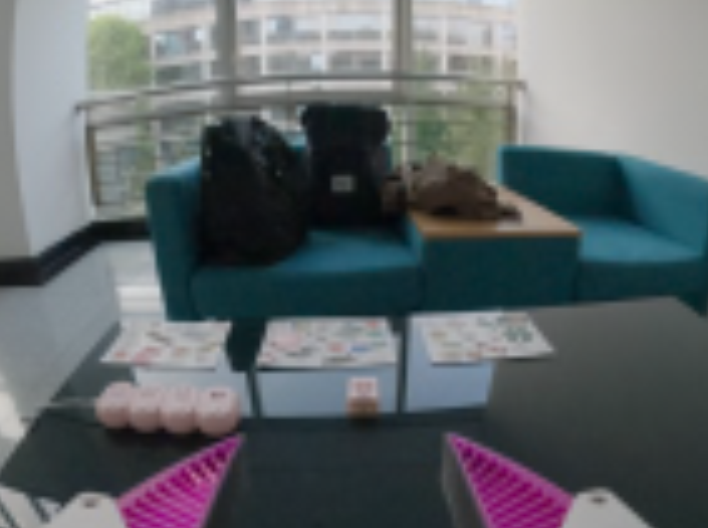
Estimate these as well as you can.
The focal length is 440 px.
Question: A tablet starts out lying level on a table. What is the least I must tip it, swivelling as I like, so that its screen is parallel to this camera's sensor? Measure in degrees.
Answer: 69 deg

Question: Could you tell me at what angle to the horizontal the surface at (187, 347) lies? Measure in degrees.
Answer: 0 deg

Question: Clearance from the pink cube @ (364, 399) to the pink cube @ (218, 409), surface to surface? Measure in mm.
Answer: 135 mm

